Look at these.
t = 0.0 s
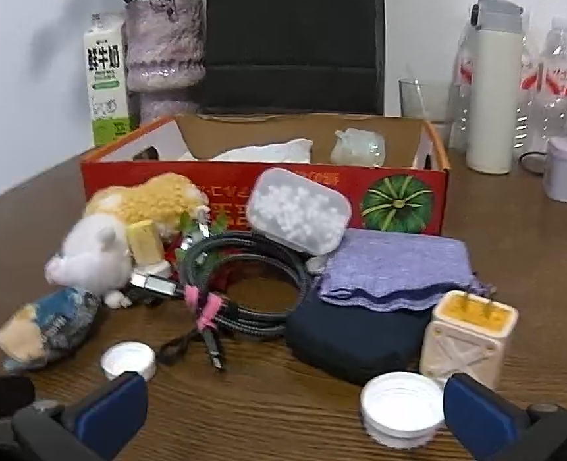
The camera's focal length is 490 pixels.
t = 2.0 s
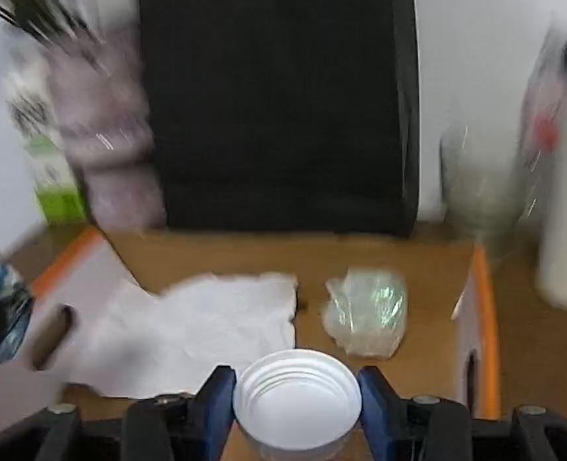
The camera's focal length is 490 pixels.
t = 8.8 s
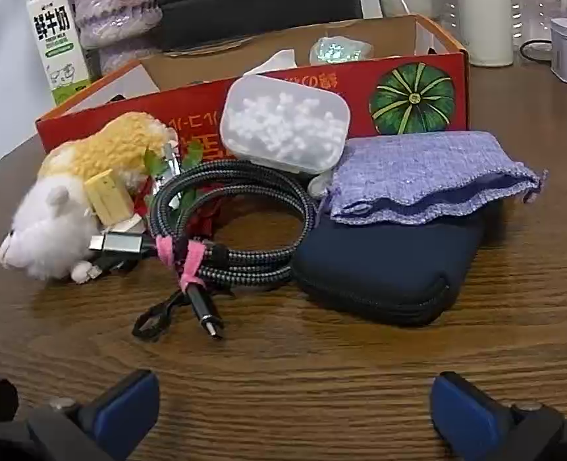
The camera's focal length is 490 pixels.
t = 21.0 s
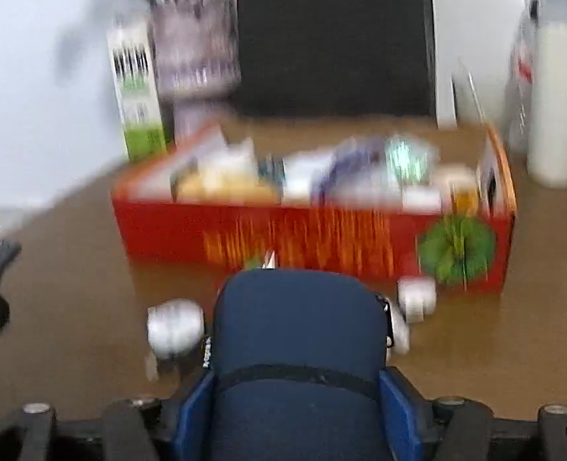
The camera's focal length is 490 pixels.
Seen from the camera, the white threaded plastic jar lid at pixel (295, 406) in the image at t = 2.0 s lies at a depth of 113 mm.
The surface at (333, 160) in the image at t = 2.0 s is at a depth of 413 mm.
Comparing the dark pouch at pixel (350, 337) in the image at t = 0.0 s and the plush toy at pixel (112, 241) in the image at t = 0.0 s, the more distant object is the plush toy.
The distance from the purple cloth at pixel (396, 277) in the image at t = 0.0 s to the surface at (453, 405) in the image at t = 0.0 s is 159 mm.
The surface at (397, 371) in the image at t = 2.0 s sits 325 mm from the camera.
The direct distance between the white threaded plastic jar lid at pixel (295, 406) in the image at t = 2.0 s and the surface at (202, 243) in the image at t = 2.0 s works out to 300 mm.
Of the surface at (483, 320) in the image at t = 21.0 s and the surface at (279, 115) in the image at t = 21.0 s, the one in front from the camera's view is the surface at (483, 320) in the image at t = 21.0 s.
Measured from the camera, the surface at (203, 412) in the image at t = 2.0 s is 97 mm away.
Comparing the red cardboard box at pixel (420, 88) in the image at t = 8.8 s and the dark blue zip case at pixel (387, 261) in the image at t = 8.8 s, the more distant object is the red cardboard box.
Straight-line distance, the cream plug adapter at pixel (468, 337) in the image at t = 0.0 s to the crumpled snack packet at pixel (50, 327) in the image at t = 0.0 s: 234 mm.
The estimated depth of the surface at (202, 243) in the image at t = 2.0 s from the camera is 403 mm.
